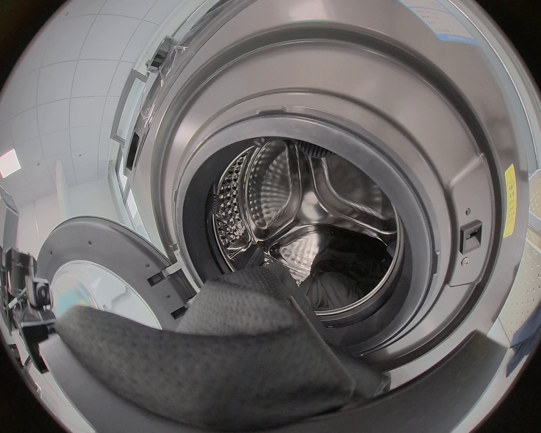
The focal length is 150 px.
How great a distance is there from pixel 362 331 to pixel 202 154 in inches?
11.25

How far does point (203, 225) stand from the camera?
0.240m

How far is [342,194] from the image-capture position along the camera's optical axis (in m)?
0.358

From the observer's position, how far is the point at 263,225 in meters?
0.508

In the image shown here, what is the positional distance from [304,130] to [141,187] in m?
0.328

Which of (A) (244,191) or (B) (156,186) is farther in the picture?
(A) (244,191)

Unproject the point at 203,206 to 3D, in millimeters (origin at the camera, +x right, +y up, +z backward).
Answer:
(-108, 14, -222)

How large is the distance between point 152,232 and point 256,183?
1.109ft

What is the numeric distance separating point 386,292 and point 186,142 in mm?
316

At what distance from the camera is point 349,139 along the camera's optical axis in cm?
7.8

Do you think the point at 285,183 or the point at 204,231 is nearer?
the point at 204,231

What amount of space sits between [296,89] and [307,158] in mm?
302

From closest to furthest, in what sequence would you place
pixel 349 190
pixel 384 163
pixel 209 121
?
pixel 384 163 < pixel 209 121 < pixel 349 190

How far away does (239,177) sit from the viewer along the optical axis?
0.464m

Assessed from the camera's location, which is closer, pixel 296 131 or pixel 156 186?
pixel 296 131

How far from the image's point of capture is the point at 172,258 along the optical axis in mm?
260

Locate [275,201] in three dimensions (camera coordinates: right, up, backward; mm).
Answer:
(14, 44, -463)

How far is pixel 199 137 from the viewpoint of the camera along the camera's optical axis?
0.138 m

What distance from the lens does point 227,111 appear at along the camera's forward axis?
4.47 inches

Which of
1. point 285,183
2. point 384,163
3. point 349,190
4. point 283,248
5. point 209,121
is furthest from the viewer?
point 283,248

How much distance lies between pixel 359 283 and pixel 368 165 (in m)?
0.329

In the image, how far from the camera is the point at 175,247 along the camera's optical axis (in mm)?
254

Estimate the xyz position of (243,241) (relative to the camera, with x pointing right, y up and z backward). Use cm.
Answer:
(-9.5, -9.1, -50.8)
